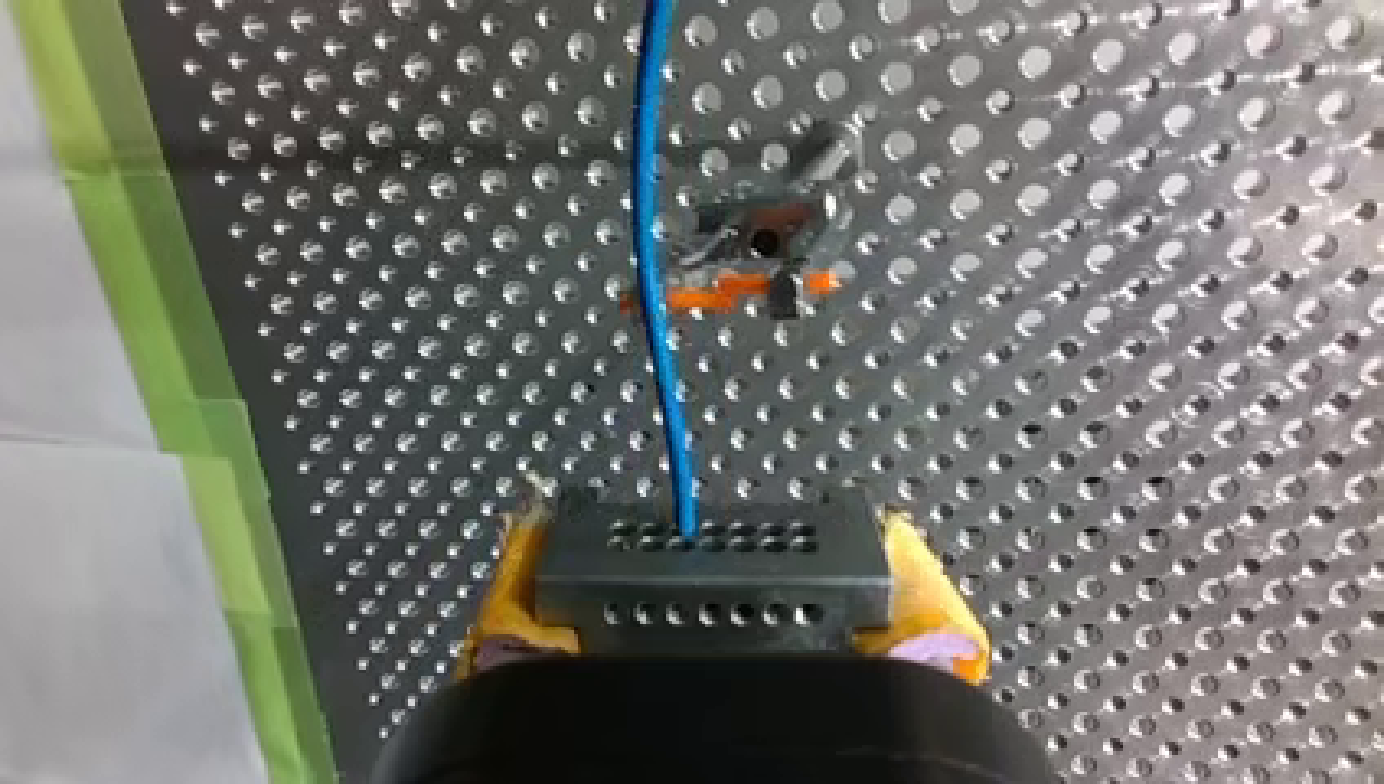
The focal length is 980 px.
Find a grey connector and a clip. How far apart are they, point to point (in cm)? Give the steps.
Grey connector: at (709, 556), depth ≈ 11.5 cm
Clip: at (758, 230), depth ≈ 20.7 cm
Offset across the image ≈ 5.7 cm
Depth offset = 20.7 - 11.5 = 9.2 cm
Straight-line distance = √(offset across the image² + depth offset²) = √(5.7² + 9.2²) = 10.8 cm
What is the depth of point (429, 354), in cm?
38.3
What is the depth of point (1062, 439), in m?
0.333
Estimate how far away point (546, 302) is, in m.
0.360
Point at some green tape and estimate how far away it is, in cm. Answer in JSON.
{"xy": [132, 328], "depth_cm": 41.2}
